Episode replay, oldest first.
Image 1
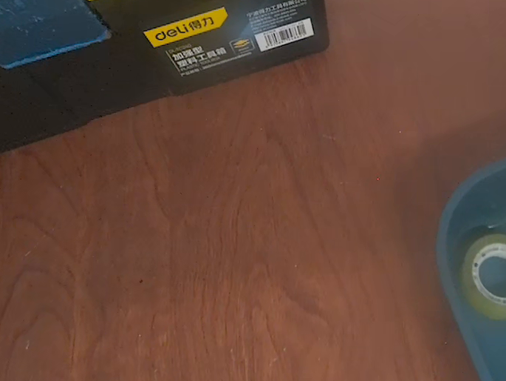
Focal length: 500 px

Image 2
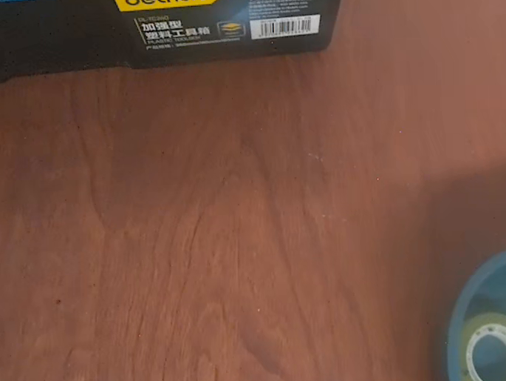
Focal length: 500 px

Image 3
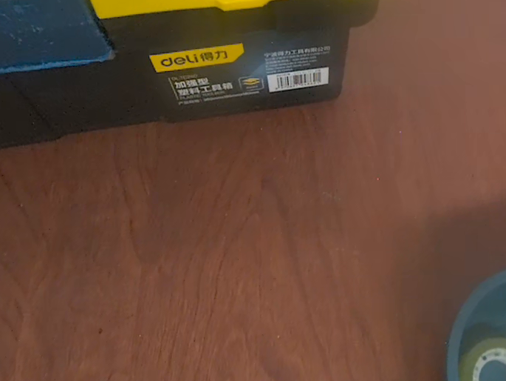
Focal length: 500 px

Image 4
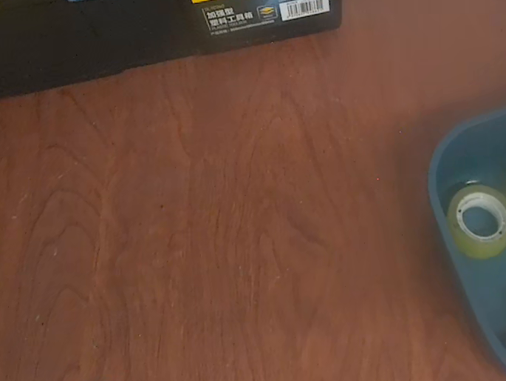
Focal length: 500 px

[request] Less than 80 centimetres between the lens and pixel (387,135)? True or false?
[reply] True
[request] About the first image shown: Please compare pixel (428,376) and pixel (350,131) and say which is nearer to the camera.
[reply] Pixel (428,376)
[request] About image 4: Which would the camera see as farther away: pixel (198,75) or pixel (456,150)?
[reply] Pixel (198,75)
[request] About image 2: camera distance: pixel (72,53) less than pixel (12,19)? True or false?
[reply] False
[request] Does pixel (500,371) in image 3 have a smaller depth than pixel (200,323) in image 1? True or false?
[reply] True
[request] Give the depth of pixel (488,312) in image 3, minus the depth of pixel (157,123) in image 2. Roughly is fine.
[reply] -4 centimetres
